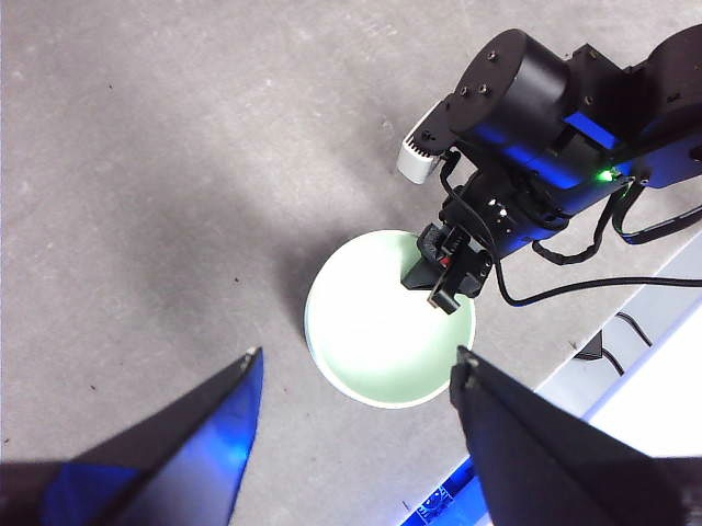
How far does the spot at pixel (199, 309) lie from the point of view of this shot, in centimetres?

44.8 centimetres from the camera.

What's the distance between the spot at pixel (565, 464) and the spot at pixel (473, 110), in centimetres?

approx 24.0 centimetres

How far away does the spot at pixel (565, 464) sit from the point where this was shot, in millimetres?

Somewhere near 77 millimetres.

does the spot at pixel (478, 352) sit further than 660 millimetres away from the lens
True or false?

false

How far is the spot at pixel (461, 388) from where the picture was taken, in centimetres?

Looks like 12.1 centimetres.

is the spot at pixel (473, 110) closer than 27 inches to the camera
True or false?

true

